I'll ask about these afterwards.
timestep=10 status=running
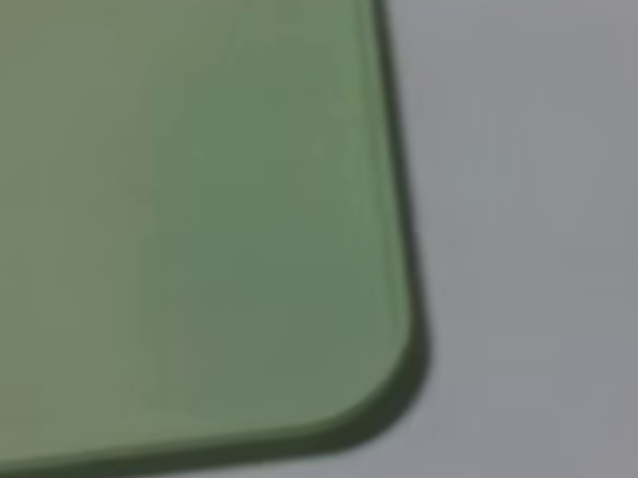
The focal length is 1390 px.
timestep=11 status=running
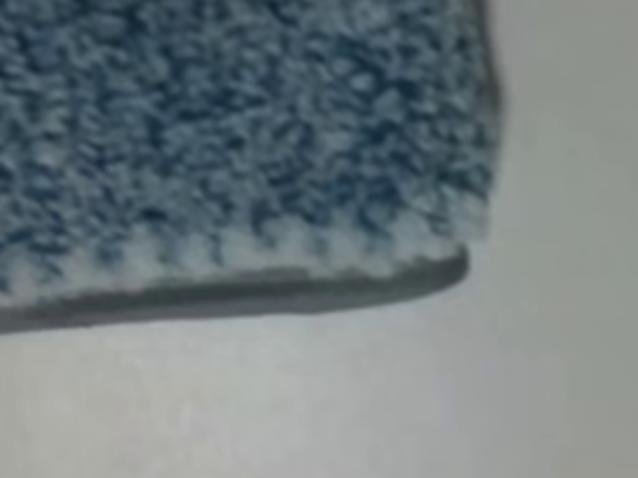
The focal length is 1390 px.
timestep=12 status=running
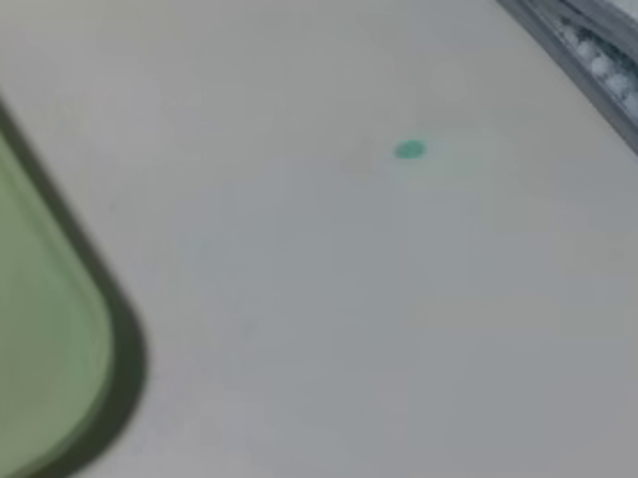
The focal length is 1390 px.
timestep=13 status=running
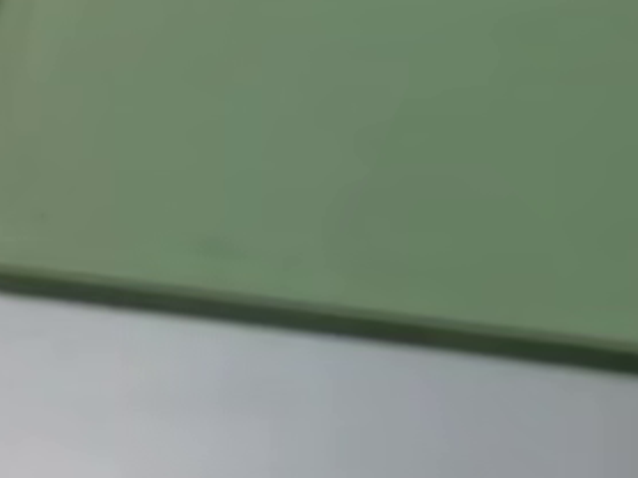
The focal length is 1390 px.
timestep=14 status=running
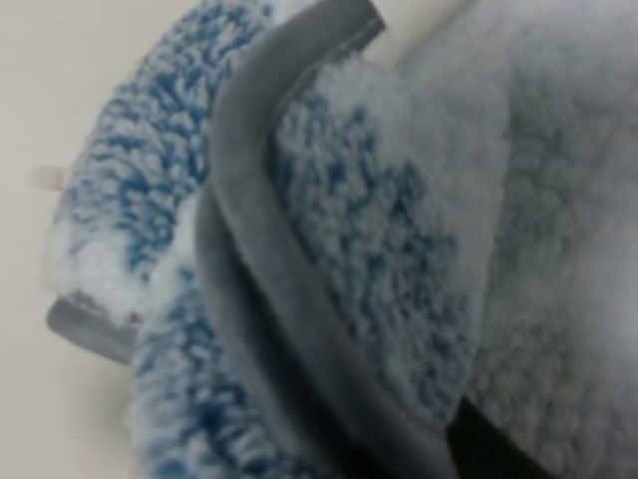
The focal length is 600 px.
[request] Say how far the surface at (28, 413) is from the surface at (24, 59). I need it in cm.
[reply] about 8.2 cm
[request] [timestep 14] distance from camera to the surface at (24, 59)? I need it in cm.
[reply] about 13.6 cm
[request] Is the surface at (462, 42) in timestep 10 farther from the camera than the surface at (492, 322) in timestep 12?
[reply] yes
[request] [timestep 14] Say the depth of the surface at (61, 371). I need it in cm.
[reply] about 14.6 cm
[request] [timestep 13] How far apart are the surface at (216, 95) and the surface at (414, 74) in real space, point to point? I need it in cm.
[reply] about 6.1 cm
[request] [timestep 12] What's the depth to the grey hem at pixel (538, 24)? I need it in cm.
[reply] about 42.2 cm
